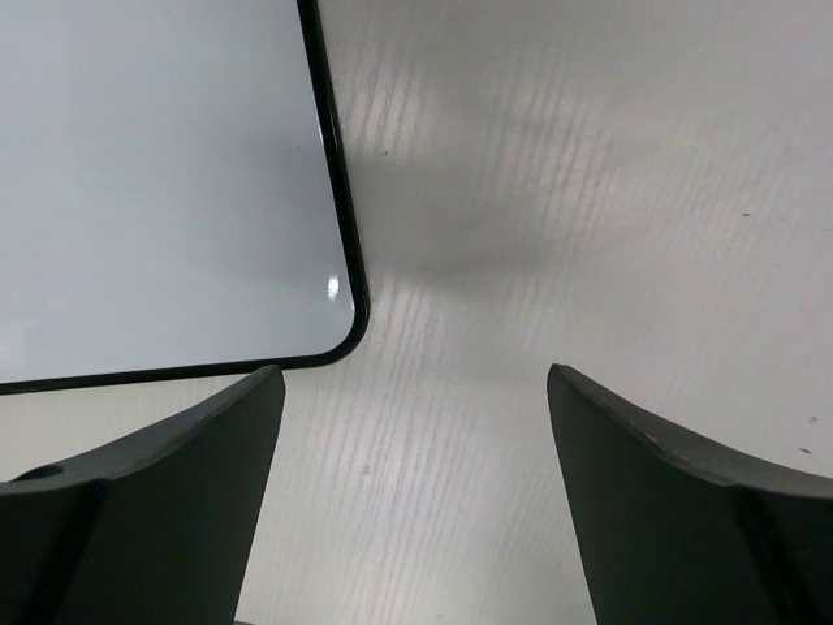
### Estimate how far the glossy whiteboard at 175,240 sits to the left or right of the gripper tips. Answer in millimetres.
92 left

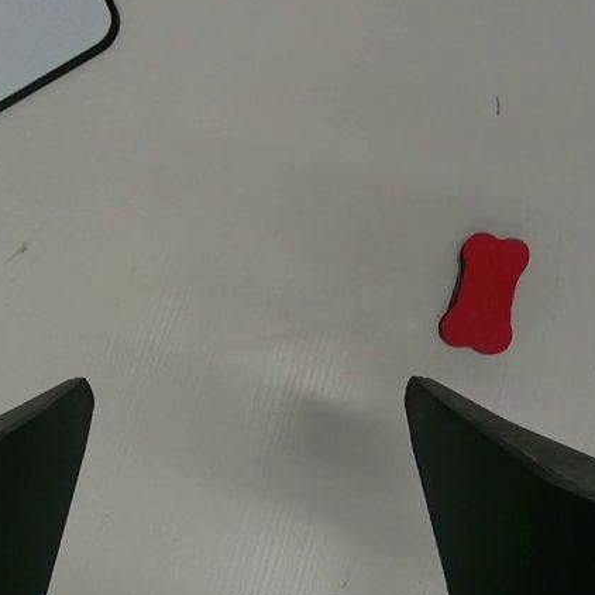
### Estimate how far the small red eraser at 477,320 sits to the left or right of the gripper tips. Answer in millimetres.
136 right

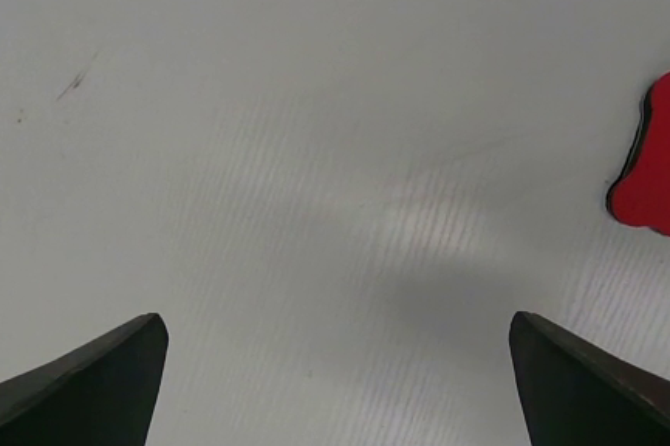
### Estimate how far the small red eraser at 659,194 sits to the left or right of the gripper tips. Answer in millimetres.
144 right

